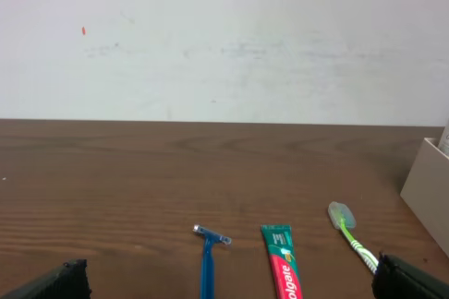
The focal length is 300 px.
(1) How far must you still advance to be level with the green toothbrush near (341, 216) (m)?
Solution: 0.232 m
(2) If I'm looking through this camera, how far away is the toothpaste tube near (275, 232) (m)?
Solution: 0.342 m
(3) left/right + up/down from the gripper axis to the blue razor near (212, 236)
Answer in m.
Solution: 0.014 m to the left, 0.148 m down
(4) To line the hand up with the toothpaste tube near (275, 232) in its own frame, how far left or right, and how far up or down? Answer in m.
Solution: 0.058 m to the right, 0.145 m down
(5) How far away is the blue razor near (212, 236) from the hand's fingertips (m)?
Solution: 0.248 m
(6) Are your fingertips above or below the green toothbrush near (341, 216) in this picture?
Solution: below
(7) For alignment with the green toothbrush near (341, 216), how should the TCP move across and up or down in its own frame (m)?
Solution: 0.143 m to the right, 0.144 m down
